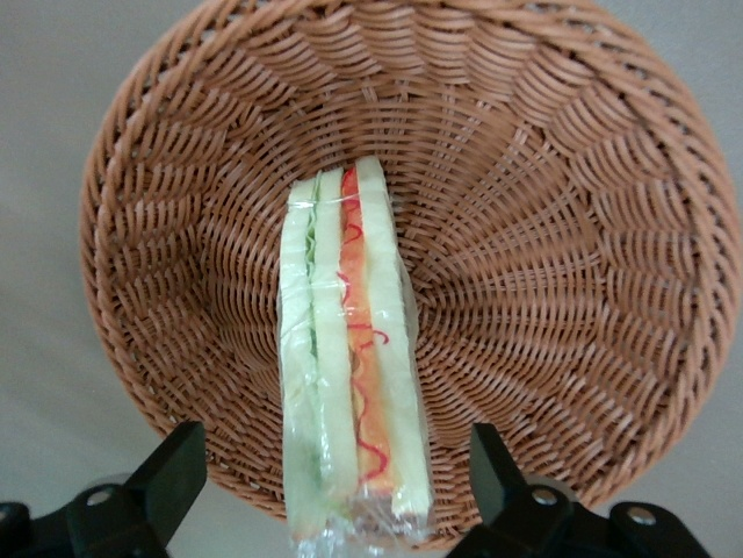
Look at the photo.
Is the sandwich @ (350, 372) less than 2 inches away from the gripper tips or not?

Yes.

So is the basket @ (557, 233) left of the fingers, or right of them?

Right.

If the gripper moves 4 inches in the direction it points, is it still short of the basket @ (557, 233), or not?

No.

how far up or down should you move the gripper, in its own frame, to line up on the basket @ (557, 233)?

2.7 inches up.

